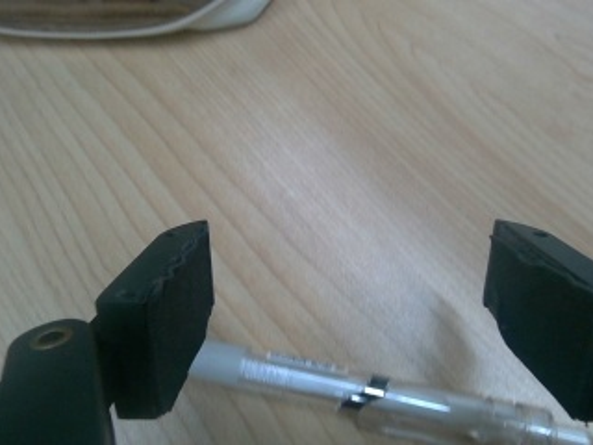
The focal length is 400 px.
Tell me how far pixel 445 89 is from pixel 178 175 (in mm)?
115

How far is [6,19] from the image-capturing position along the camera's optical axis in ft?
0.697

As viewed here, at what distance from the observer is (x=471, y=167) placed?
147 millimetres

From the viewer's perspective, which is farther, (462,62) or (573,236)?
(462,62)

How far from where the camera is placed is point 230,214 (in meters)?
0.153

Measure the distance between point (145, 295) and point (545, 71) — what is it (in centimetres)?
17.7

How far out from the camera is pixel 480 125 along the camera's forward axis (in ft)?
0.508

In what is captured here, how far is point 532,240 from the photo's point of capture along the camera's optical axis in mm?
82

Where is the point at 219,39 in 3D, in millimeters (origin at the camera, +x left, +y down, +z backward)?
(37, -88, -195)

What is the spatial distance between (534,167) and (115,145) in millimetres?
168

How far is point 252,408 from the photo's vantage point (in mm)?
122

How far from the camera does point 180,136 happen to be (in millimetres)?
172

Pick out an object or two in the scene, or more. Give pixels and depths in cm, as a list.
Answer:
- pen [367,394]: 11.1 cm

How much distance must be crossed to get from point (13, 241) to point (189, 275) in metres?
0.117

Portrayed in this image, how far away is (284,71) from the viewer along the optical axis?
0.181 m

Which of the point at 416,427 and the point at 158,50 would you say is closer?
the point at 416,427

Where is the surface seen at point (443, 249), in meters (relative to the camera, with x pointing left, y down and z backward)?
(-0.050, 0.009, -0.135)

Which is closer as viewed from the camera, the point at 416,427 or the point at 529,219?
the point at 416,427
